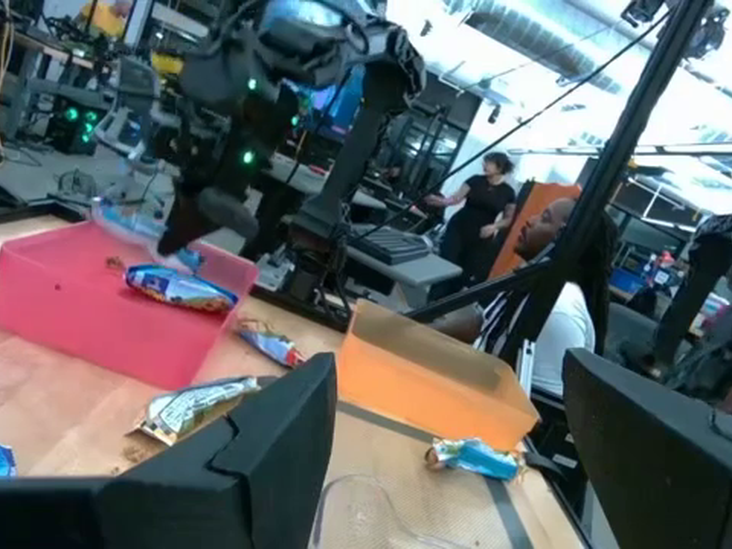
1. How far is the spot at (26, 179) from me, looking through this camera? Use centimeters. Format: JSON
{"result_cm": 345.1}
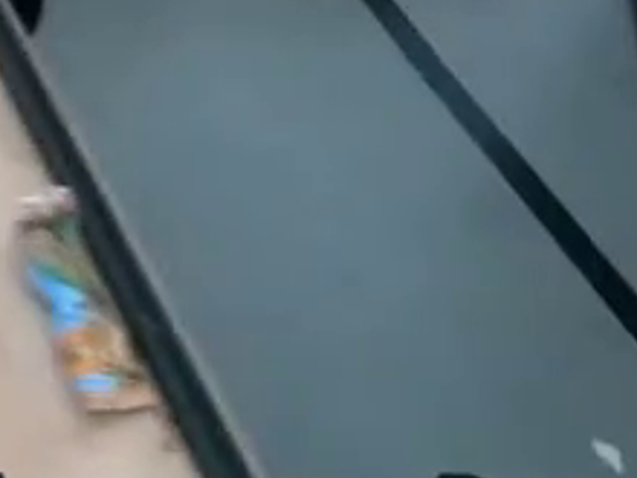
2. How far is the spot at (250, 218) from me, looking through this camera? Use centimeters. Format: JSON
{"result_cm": 170.6}
